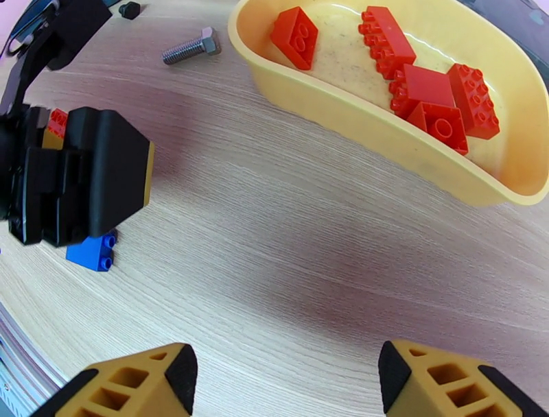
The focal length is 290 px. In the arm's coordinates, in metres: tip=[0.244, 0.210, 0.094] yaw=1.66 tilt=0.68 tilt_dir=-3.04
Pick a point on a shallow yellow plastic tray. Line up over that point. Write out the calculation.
Shallow yellow plastic tray: at (357, 131)
Going straight down, the gripper lands at: (288, 321)
Offset right in the picture: about 0.043 m
Offset up in the picture: about 0.114 m
Picture right, in the arm's axes = (cos(yaw), sin(yaw)) = (cos(1.66), sin(1.66)) = (-0.089, 0.996)
Picture up, in the arm's axes = (-sin(yaw), cos(yaw)) = (-0.996, -0.089)
Move = offset right * picture right + offset up * picture up = 0.043 * (-0.089, 0.996) + 0.114 * (-0.996, -0.089) = (-0.117, 0.033) m
New position = tip + move = (0.244, 0.210) + (-0.117, 0.033) = (0.127, 0.243) m
Distance to move = sqrt((-0.117)^2 + 0.033^2) = 0.122 m
Lined up already (within 0.02 m)? 0.122 >= 0.02, so no
